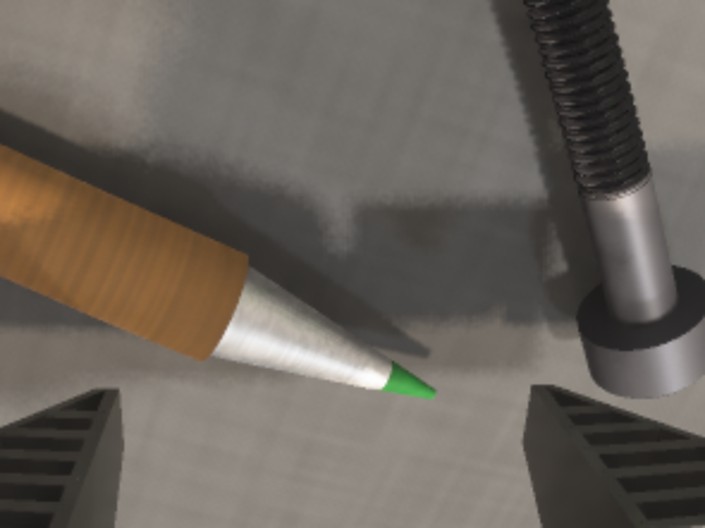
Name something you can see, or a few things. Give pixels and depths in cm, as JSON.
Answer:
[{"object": "bolt", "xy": [615, 189], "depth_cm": 14.7}]

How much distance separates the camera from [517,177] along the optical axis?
0.163 m

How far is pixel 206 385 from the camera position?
0.578 ft

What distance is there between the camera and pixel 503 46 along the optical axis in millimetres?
152

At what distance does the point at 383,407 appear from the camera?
0.182 meters

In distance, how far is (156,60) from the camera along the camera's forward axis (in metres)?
0.148
